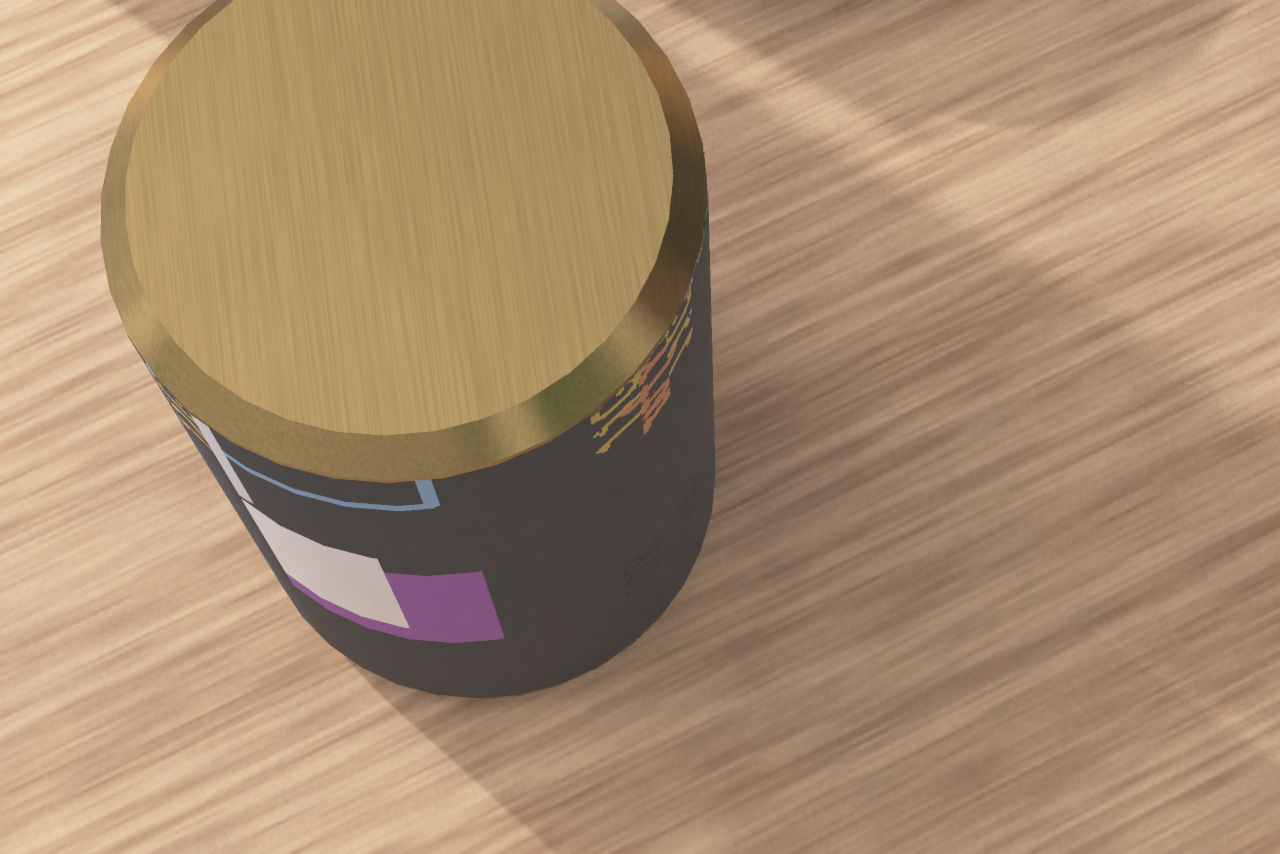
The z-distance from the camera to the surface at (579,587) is 0.33 m.
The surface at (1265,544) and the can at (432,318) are 0.16 m apart.
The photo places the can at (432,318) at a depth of 0.27 m.
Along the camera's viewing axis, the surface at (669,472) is 0.32 m out.
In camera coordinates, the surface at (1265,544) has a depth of 0.37 m.
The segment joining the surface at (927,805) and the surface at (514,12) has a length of 0.14 m.
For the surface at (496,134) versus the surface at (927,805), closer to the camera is the surface at (496,134).
